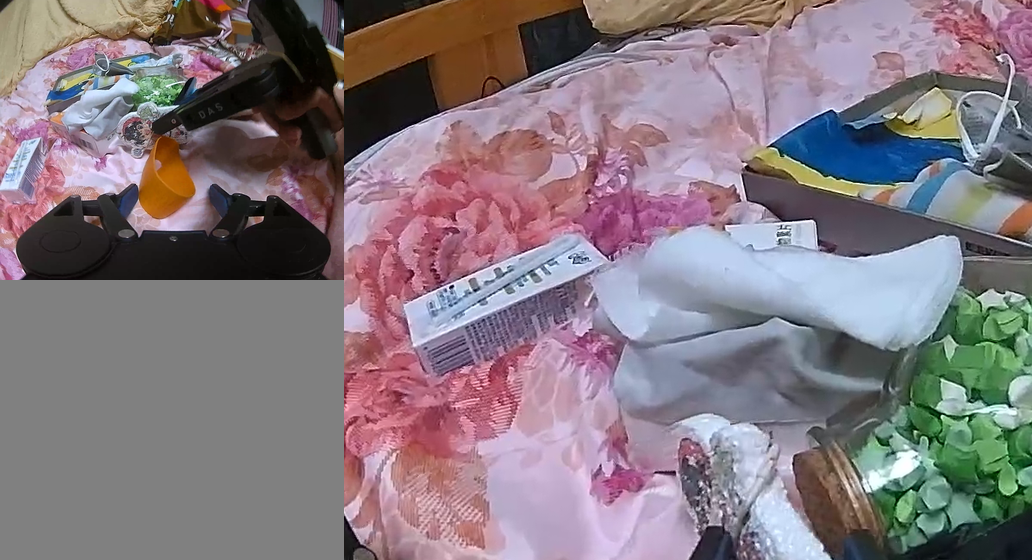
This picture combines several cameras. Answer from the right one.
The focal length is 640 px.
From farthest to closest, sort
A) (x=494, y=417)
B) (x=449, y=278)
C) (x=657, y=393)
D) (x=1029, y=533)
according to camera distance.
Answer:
(x=449, y=278) → (x=494, y=417) → (x=657, y=393) → (x=1029, y=533)

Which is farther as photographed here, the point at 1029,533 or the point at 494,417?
the point at 494,417

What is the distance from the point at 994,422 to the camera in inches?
6.82

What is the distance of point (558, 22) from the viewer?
76.6 centimetres

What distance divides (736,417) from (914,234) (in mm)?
146

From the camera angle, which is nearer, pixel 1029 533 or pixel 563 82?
pixel 1029 533

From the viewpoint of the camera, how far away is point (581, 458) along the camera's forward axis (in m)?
0.247

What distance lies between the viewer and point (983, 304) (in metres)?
0.212

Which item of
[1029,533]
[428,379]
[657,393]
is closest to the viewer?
[1029,533]

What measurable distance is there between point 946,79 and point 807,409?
0.404 m

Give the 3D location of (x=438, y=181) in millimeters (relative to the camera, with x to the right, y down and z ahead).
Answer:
(-160, -67, 385)

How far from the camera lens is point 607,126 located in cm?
47.0

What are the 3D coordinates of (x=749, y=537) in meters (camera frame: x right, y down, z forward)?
(0.013, 0.056, 0.132)

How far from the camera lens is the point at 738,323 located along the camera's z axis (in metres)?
0.214

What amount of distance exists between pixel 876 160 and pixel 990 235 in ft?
0.587

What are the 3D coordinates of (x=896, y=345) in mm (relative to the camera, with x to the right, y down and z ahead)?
(63, 19, 188)

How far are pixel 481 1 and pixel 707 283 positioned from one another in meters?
0.604

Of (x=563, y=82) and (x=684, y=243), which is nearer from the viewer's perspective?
(x=684, y=243)

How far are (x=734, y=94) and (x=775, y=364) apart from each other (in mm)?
393

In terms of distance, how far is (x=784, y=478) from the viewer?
20.6cm

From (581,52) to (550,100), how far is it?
31.7 centimetres

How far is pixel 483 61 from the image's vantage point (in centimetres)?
68.4

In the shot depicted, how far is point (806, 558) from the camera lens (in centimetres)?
11.8
